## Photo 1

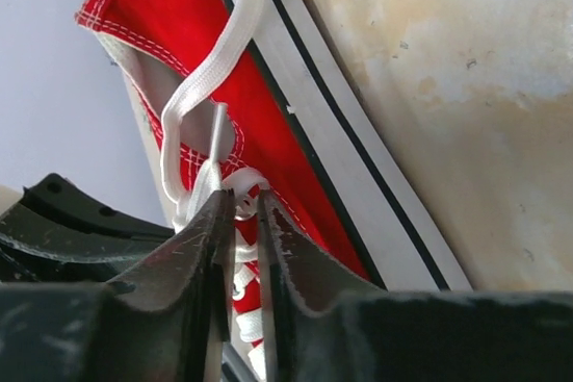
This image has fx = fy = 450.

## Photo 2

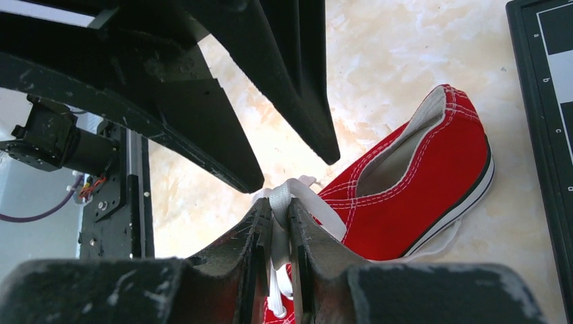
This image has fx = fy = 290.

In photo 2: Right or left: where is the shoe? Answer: right
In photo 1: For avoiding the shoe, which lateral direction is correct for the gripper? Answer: right
